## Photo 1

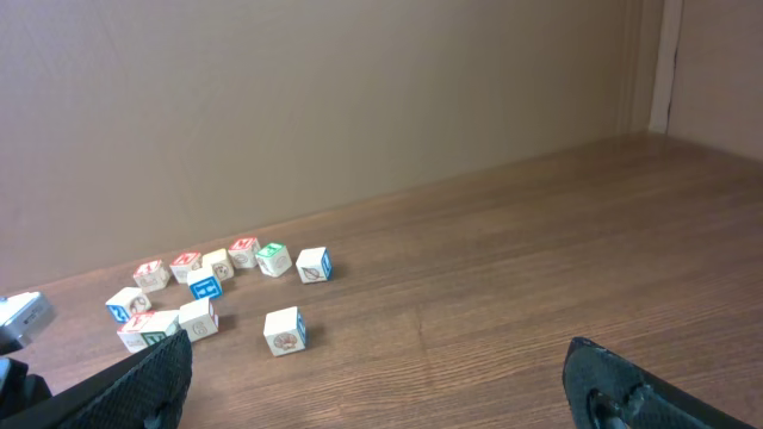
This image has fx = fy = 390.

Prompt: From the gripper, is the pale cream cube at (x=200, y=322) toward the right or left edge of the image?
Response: left

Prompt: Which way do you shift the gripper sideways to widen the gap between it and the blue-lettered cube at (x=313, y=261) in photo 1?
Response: right

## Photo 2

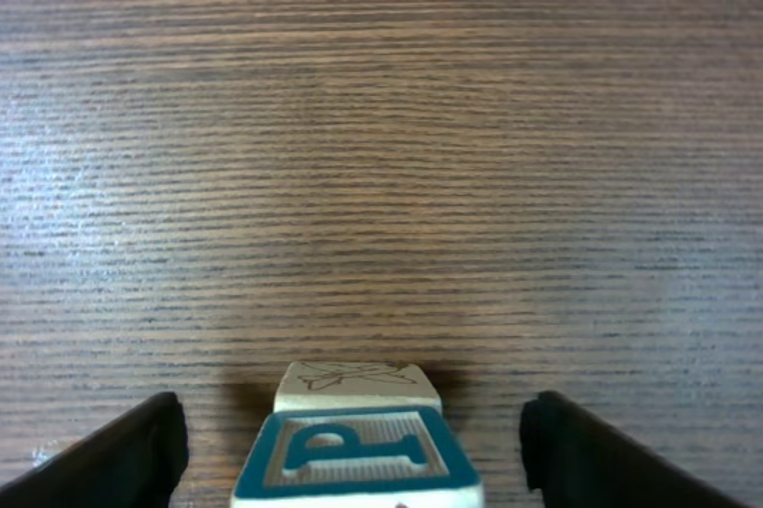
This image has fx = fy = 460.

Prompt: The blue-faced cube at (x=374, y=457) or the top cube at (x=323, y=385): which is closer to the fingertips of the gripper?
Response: top cube

